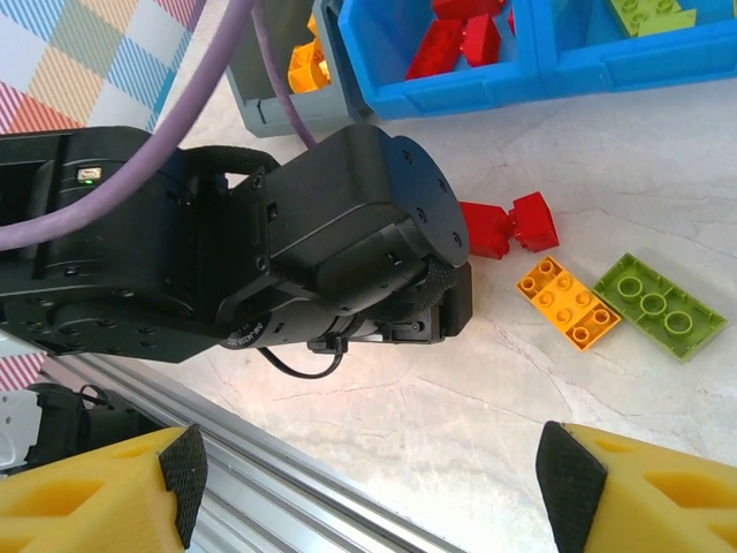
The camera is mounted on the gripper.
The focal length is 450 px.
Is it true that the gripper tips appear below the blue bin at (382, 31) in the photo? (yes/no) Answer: yes
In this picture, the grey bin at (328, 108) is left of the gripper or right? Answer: left
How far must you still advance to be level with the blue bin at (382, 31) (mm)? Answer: roughly 381 mm
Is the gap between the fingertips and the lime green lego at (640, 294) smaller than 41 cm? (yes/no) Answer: yes
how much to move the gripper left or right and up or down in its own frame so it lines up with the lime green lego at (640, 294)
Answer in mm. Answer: right 164 mm and down 55 mm
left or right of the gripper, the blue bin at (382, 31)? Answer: right
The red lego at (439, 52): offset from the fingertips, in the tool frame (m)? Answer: right 0.067 m, up 0.076 m and forward 0.399 m
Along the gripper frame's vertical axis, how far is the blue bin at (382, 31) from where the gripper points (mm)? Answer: up 92 mm
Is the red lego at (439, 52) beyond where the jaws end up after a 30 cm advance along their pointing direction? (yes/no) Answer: yes
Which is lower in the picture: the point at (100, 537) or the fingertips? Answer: the point at (100, 537)
